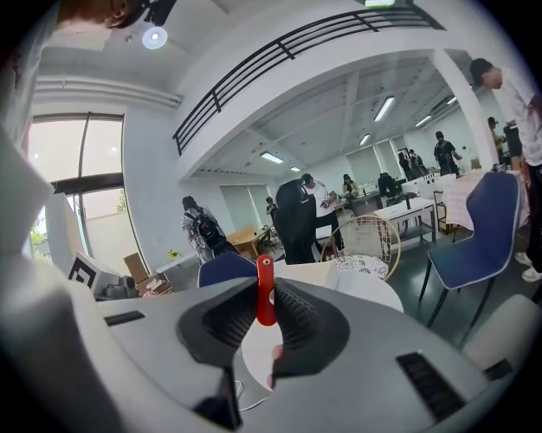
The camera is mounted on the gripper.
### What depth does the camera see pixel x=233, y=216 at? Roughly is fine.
4.1 m

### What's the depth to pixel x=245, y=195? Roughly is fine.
4.9 m

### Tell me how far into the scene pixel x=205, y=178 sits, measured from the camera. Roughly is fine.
3.4 m

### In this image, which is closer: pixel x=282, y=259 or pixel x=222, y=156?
pixel x=282, y=259

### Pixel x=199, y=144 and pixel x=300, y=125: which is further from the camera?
pixel x=300, y=125

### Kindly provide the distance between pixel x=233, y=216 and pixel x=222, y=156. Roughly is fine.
1.9 m

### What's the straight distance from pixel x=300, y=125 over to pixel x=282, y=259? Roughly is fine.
3.0 m

